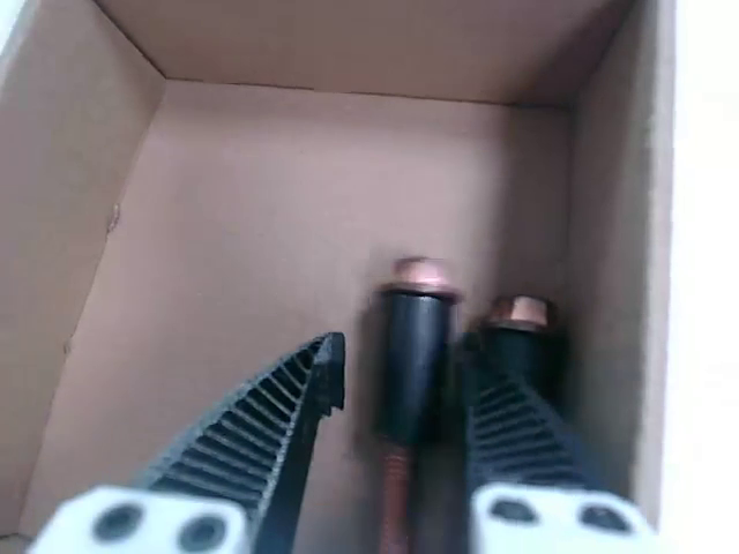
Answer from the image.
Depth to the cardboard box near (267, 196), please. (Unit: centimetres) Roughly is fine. Looks like 16 centimeters.
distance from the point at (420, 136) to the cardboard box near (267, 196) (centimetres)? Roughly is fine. Looks like 5 centimeters.
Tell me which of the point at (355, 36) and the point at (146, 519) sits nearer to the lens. Pretty sure it's the point at (146, 519).
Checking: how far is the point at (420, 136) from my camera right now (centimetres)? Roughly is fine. About 16 centimeters from the camera.
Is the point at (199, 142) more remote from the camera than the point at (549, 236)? yes
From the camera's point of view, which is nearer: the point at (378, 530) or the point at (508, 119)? That's the point at (378, 530).
